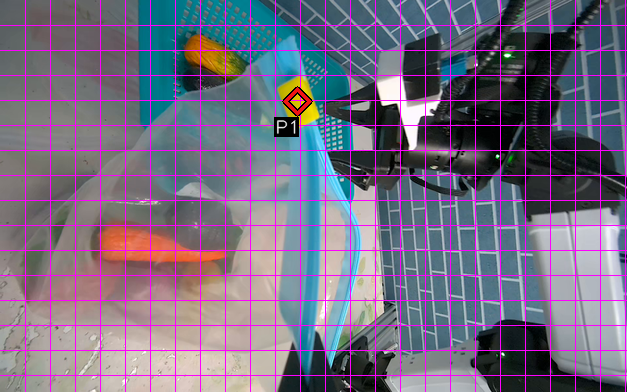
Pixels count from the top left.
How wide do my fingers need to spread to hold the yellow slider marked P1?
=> Approximately 1.1 cm.
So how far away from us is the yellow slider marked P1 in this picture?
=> Approximately 8.2 cm.
